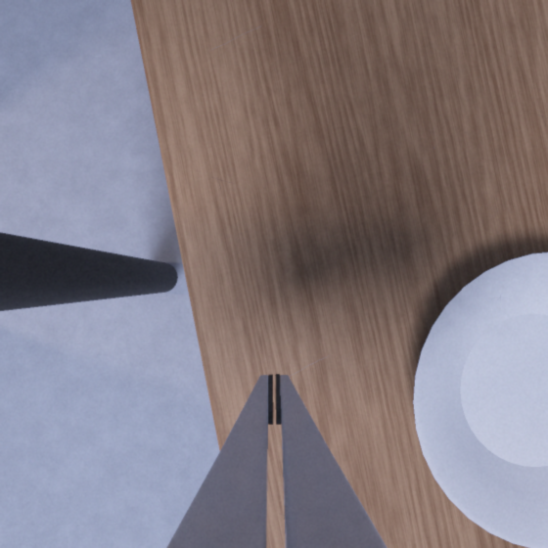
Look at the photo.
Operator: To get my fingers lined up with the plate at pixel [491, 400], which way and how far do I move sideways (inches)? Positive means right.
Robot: 4.6
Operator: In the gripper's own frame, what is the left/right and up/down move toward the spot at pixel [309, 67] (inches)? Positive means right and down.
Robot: (0.8, -5.2)
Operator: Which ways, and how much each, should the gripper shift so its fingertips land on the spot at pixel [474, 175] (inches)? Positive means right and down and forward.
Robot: (4.4, -2.9, 3.3)
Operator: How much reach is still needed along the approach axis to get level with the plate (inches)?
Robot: 1.5
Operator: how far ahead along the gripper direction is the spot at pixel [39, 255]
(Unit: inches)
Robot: 10.8
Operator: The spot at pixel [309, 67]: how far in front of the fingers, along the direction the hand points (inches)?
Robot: 4.0
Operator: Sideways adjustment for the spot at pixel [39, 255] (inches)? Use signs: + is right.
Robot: -10.7
